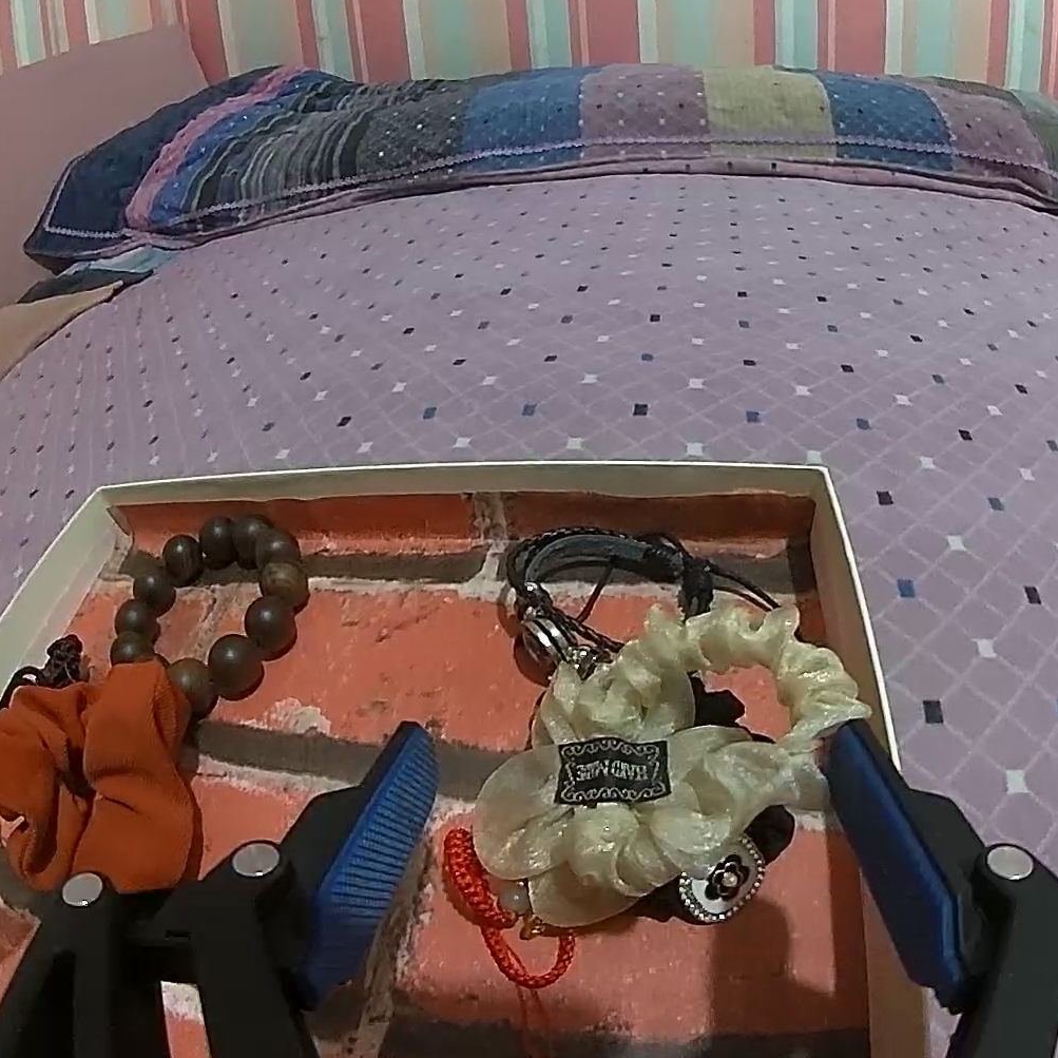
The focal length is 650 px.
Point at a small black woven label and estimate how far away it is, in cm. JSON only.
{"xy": [594, 771], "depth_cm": 14.2}
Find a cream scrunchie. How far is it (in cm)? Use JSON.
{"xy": [588, 862], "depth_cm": 12.8}
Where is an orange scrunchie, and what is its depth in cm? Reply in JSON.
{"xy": [131, 805], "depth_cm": 13.3}
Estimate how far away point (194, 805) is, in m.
0.163
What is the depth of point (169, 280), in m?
0.637
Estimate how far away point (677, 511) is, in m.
0.228
